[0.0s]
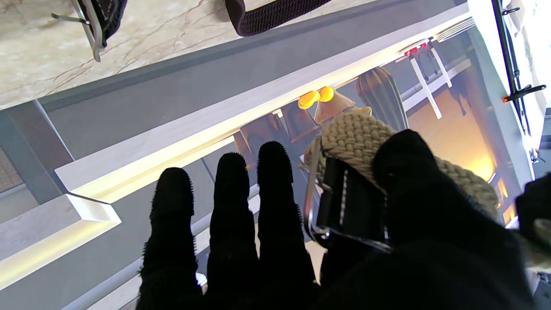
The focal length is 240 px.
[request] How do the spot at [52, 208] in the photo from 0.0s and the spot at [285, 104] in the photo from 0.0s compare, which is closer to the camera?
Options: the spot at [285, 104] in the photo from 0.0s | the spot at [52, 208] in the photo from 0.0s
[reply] the spot at [52, 208] in the photo from 0.0s
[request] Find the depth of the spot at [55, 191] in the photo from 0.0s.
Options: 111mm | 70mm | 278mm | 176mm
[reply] 278mm
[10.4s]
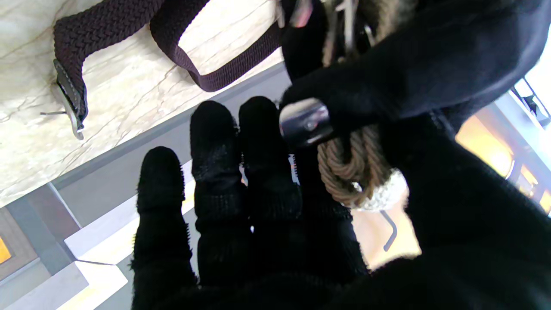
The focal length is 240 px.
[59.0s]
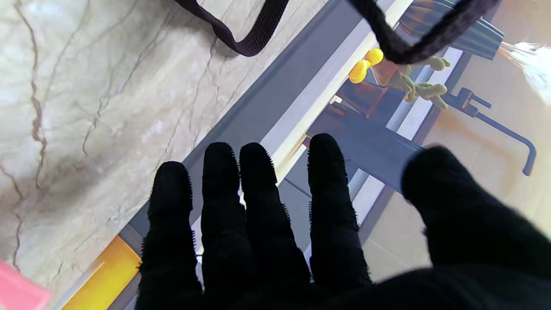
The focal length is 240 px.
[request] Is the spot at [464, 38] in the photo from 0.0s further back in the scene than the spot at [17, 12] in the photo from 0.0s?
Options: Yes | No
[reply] Yes
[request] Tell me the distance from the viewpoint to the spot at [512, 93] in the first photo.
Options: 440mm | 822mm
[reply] 822mm
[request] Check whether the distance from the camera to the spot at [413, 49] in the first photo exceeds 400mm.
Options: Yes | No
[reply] Yes
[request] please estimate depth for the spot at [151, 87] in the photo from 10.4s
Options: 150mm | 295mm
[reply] 295mm
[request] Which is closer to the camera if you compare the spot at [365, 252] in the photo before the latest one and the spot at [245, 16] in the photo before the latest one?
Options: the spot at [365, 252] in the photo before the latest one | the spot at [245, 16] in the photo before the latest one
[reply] the spot at [245, 16] in the photo before the latest one
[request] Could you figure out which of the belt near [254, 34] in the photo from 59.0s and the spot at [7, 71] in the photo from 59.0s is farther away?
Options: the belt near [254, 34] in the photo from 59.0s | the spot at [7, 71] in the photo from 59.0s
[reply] the belt near [254, 34] in the photo from 59.0s
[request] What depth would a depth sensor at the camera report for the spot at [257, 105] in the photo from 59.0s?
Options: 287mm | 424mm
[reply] 424mm
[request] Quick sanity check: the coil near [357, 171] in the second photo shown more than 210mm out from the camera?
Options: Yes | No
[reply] No
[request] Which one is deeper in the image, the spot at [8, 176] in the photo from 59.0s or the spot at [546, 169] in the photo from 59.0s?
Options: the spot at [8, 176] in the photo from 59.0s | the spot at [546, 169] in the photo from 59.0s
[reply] the spot at [546, 169] in the photo from 59.0s
